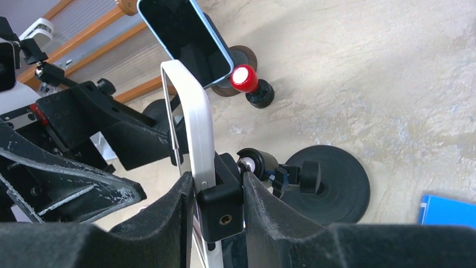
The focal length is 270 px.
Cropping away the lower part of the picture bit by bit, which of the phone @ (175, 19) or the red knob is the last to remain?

the phone

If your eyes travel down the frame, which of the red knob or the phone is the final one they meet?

the red knob

